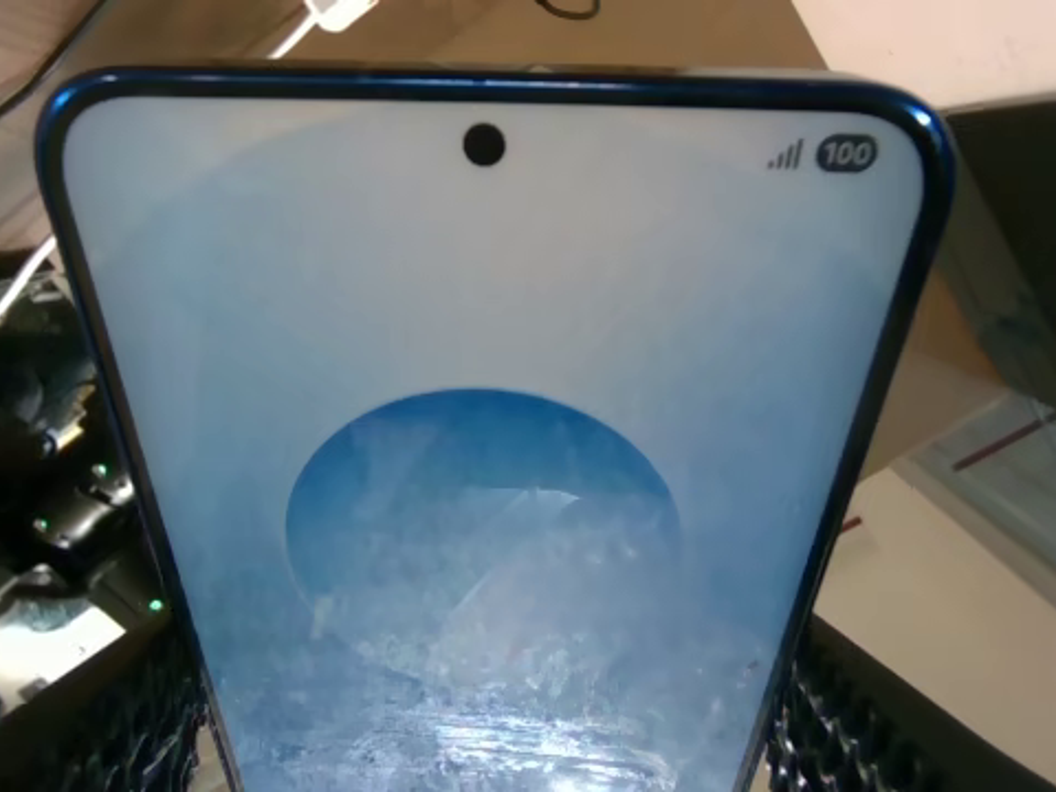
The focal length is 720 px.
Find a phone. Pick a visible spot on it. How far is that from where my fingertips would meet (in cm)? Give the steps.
Where the fingertips would meet: pixel (488, 650), depth ≈ 9.5 cm
Phone: pixel (498, 306), depth ≈ 6.4 cm
Forward = object depth - fingertip depth = 6.4 - 9.5 = -3.1 cm
Right of the fingertips ≈ 0.1 cm
Down from the fingertips ≈ -4.2 cm
Distance = √(forward² + right² + down²) = √((-3.1)² + 0.1² + (-4.2)²) = 5.2 cm
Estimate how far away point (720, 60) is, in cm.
85.2
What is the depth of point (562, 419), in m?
0.070
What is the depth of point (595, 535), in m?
0.077
